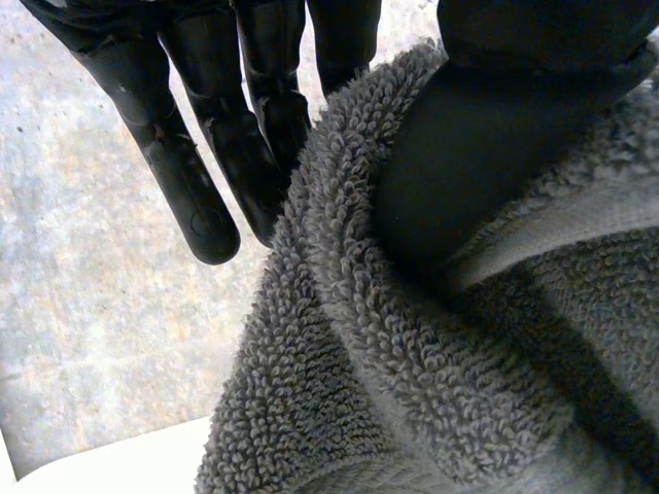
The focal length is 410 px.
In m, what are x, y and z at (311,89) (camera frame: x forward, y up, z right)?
(0.622, 0.249, -0.029)

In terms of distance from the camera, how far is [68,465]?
566 mm

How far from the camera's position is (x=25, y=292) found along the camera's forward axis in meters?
0.563

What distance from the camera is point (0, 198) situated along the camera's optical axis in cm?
54.9

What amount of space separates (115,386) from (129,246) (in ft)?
0.688

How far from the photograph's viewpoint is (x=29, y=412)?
576 millimetres

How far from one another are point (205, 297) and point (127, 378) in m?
0.165

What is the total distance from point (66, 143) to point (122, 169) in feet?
0.260

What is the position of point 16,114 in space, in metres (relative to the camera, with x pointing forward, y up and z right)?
(0.545, 0.185, -0.426)

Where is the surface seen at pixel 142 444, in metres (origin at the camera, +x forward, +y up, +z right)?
(0.581, -0.281, -0.272)

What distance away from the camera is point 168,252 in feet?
1.954

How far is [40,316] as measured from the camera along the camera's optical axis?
1.868 ft

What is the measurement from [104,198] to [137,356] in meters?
0.237

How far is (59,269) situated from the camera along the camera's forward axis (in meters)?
0.569

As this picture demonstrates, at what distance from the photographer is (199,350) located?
61.5 cm

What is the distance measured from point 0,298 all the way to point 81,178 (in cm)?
20.2

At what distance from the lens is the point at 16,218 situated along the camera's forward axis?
0.554 metres

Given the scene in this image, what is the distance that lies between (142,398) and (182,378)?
0.065 metres
